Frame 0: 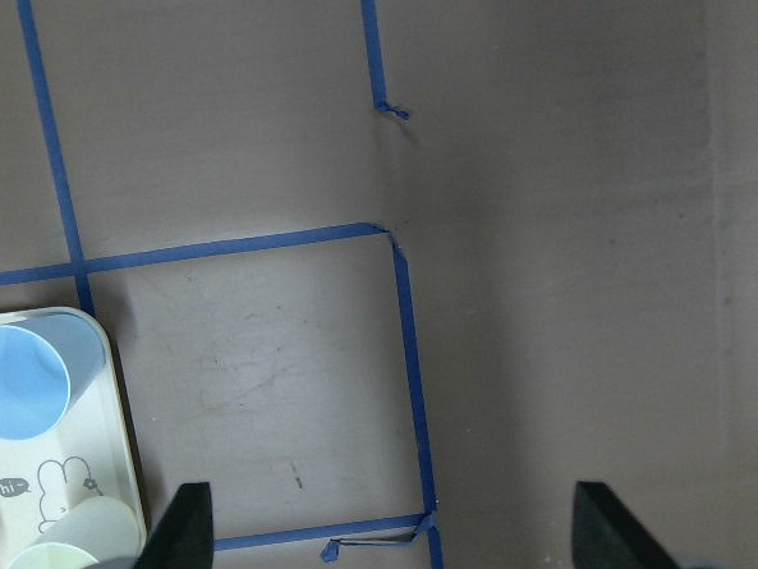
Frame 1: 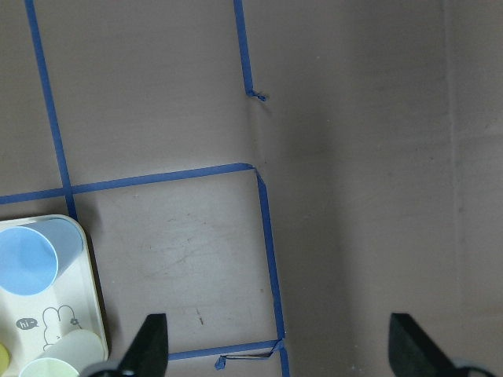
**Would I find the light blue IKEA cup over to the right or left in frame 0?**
left

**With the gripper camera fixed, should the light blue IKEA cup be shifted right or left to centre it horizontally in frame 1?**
right

